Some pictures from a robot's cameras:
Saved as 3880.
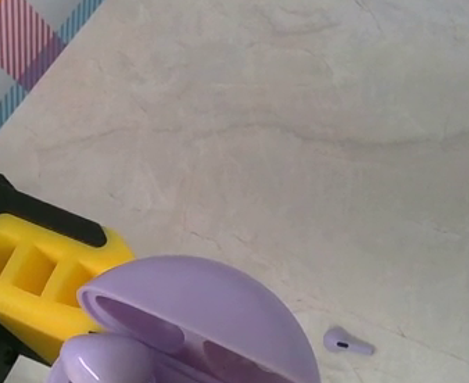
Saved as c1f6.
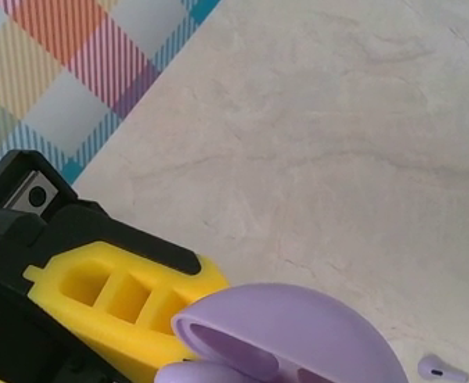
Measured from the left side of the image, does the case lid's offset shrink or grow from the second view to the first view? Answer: Shrink
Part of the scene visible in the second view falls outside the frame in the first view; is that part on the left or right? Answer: Left
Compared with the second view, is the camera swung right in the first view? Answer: Yes
